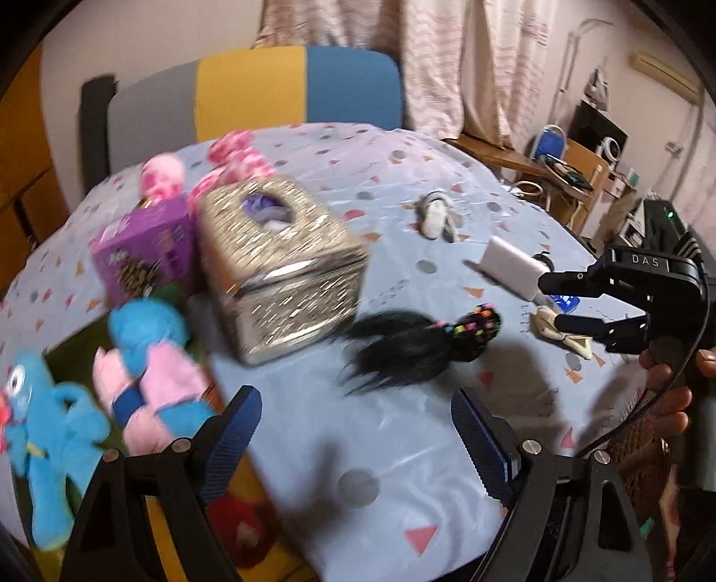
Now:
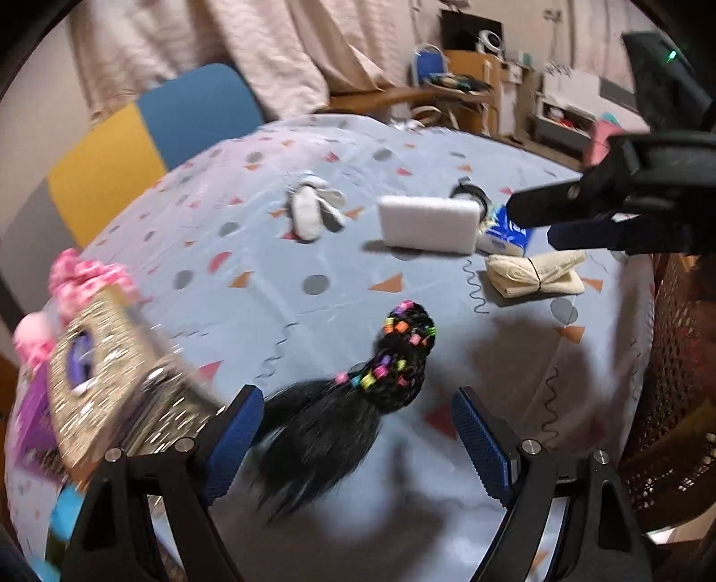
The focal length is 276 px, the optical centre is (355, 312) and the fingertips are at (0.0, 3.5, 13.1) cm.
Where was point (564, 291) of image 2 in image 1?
[578, 351]
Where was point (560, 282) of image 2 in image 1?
[578, 343]
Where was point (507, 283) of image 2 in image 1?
[546, 325]
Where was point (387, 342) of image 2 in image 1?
[474, 317]
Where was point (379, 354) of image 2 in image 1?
[468, 320]
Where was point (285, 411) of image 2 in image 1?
[391, 327]
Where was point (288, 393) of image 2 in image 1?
[400, 316]
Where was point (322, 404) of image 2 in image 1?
[419, 333]
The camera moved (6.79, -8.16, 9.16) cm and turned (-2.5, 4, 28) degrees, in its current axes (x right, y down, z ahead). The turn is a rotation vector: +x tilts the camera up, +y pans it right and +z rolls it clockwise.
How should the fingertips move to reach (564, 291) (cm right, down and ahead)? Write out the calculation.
In image 1: (578, 351)
Lens distortion: too large to triangulate
Estimated depth ≈ 20.4 cm
Right of the camera ≈ 19.7 cm
Down from the camera ≈ -2.0 cm
Offset = (right, down, depth) - fingertips = (19.7, -2.0, 20.4) - (0.0, 3.5, 13.1) = (19.7, -5.5, 7.3) cm
Would the fingertips close on that exact spot? no
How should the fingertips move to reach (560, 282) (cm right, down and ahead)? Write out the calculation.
In image 1: (578, 343)
Lens distortion: too large to triangulate
Estimated depth ≈ 20.1 cm
Right of the camera ≈ 18.8 cm
Down from the camera ≈ -2.8 cm
Offset = (right, down, depth) - fingertips = (18.8, -2.8, 20.1) - (0.0, 3.5, 13.1) = (18.8, -6.3, 7.0) cm
Would the fingertips close on that exact spot? no
